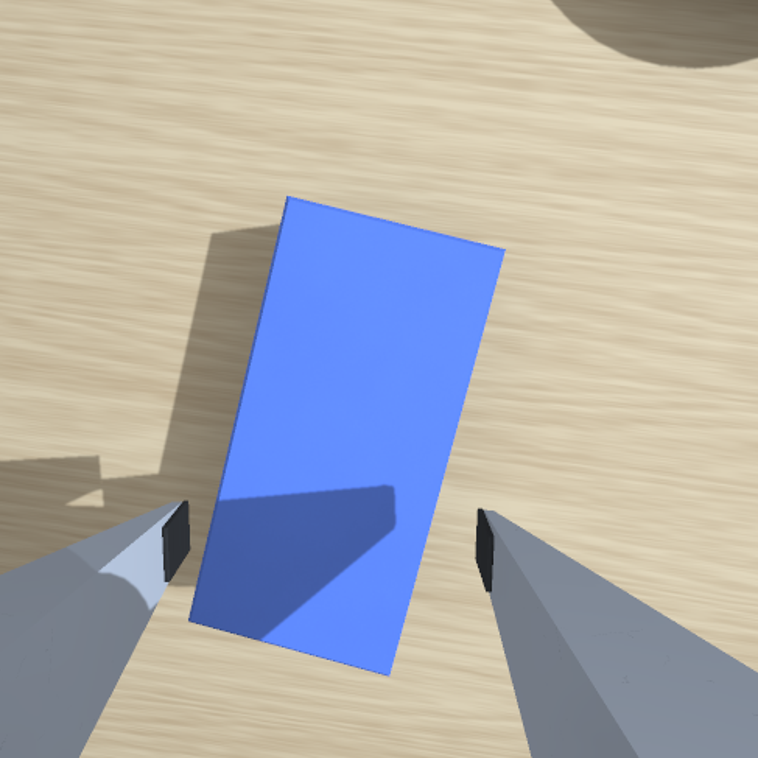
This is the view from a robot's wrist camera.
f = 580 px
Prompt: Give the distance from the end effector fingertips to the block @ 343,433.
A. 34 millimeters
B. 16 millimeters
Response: A

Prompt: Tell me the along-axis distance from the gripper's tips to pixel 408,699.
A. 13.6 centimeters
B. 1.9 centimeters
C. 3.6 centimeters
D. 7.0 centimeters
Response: D

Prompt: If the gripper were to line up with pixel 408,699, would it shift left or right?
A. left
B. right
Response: B

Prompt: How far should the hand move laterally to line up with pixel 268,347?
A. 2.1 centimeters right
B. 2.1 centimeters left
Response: B

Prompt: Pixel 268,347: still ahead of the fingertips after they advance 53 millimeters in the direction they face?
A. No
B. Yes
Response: A

